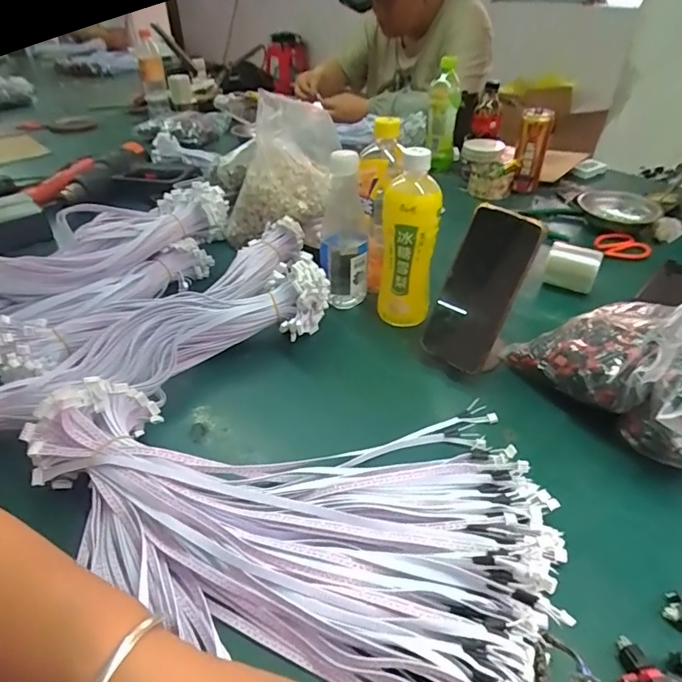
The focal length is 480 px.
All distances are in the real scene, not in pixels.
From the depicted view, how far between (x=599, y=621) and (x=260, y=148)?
684mm

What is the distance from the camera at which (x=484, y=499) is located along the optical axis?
38.0cm

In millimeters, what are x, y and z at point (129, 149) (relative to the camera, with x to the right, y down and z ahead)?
(-458, -415, 1037)

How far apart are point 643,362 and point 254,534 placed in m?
0.345

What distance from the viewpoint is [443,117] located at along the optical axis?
3.118ft

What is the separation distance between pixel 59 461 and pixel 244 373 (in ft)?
0.660

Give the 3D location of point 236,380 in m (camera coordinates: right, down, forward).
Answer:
(-0.115, 0.043, 0.527)

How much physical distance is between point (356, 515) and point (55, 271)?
1.499 feet

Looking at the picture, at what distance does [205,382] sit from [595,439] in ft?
1.300

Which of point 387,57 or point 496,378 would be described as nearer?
point 496,378

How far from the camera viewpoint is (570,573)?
1.138 ft

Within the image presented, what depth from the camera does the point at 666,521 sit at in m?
0.384

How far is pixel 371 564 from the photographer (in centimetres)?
34.0

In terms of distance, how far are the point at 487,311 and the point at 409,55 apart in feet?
3.616

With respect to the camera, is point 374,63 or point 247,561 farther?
point 374,63

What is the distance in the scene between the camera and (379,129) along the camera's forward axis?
0.524 metres

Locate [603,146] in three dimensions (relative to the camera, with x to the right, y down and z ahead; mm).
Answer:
(1013, -750, 1850)

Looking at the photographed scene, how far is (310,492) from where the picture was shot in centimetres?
37.8

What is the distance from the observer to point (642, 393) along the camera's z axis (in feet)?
1.330

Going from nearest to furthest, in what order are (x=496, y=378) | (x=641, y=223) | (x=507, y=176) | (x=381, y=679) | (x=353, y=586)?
(x=381, y=679), (x=353, y=586), (x=496, y=378), (x=641, y=223), (x=507, y=176)

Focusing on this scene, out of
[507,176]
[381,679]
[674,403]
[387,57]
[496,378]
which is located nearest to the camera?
[381,679]

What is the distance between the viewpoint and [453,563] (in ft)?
1.089

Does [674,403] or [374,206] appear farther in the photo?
[374,206]
